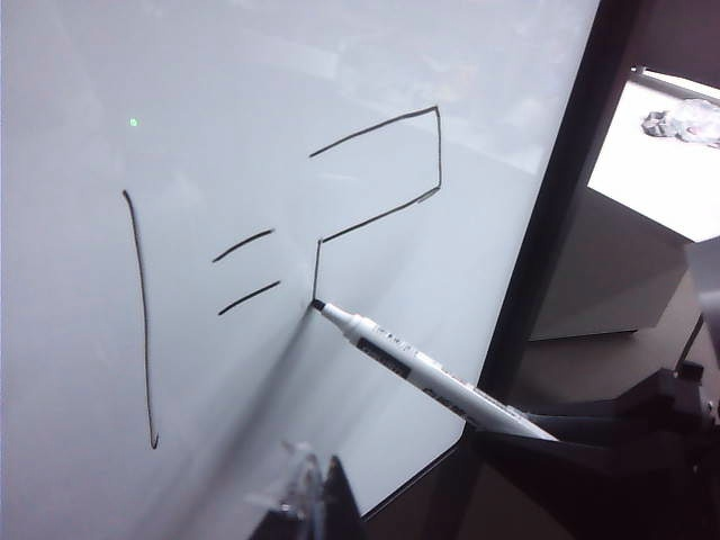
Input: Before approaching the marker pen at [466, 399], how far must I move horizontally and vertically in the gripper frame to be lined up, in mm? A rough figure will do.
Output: 52 to the right; 84 down
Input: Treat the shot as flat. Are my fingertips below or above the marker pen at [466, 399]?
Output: below
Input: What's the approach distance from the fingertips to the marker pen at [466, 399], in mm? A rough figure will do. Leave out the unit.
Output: 110
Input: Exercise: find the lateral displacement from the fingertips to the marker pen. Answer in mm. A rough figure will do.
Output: 52 to the right
